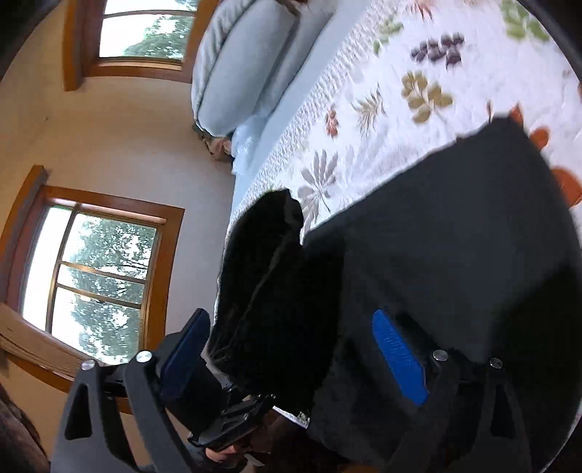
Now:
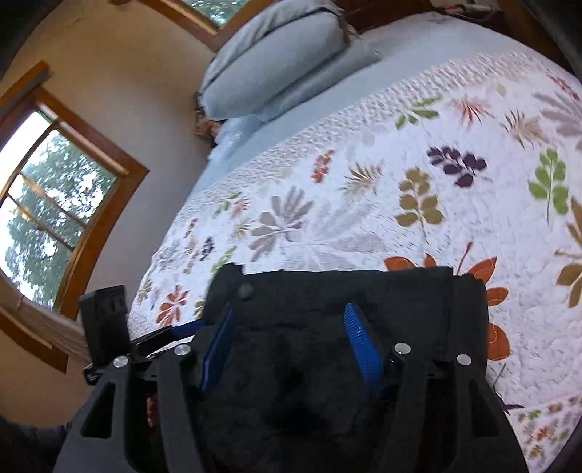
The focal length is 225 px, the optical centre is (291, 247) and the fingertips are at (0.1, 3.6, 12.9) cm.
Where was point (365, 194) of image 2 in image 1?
[377, 118]
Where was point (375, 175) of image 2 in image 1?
[378, 99]
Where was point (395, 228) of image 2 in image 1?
[416, 129]
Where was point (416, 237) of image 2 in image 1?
[438, 125]
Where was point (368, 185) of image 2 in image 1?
[376, 109]
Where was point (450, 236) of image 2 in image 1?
[467, 108]
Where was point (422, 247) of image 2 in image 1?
[448, 131]
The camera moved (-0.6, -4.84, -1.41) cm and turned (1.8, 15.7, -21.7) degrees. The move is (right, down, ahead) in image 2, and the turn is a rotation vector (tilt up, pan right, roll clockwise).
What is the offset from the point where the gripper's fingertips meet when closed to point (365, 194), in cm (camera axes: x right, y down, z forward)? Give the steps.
Same point in image 1: (377, 118)
Lens distortion: too large to triangulate
Depth by eye ~ 30.0 cm
Right of the camera ~ 10.5 cm
Down from the camera ~ -7.6 cm
Offset = (right, down, depth) - fingertips = (10.5, -7.6, 30.0) - (0.1, 3.6, 12.9) = (10.4, -11.2, 17.1) cm
Would closing now pinch that exact spot? no
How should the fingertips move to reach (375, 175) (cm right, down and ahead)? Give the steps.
Same point in image 1: (378, 99)
Lens distortion: too large to triangulate
Depth by eye ~ 30.2 cm
Right of the camera ~ 12.4 cm
Down from the camera ~ -10.5 cm
Offset = (right, down, depth) - fingertips = (12.4, -10.5, 30.2) - (0.1, 3.6, 12.9) = (12.3, -14.1, 17.3) cm
Would closing now pinch that exact spot? no
